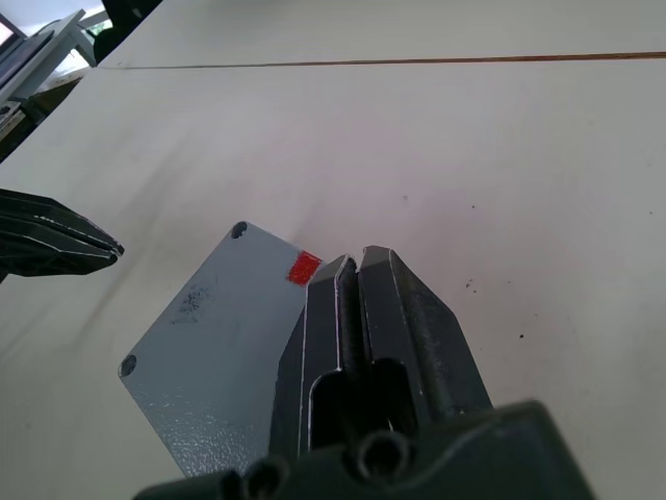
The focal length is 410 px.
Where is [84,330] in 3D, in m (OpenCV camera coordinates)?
(-0.115, 0.039, 0.186)

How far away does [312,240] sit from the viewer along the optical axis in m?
0.18

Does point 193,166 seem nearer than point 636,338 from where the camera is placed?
No

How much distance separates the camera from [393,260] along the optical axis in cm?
8.2

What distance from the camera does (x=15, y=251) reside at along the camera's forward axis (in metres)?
0.16

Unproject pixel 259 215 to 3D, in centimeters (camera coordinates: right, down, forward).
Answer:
(-3.6, -1.5, 19.9)

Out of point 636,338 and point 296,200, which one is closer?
point 636,338

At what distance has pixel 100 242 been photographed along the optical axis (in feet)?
0.59

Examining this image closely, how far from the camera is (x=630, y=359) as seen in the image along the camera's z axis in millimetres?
124

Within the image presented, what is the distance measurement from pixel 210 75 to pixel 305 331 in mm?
305

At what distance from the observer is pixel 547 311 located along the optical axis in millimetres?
137

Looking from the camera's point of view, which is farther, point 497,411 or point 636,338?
point 636,338

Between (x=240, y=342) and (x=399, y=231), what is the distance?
0.278ft

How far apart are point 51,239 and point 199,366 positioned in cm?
10.1

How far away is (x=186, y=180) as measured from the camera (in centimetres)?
23.9

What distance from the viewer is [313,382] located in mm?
65

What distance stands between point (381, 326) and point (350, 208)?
0.400 feet

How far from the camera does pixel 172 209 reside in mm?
224

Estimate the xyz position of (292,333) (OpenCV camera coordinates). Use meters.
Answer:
(-0.008, 0.017, 0.079)

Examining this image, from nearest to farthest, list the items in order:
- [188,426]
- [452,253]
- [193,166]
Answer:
[188,426] < [452,253] < [193,166]

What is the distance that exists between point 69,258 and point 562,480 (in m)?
0.19

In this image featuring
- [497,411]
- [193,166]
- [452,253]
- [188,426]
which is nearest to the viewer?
[497,411]
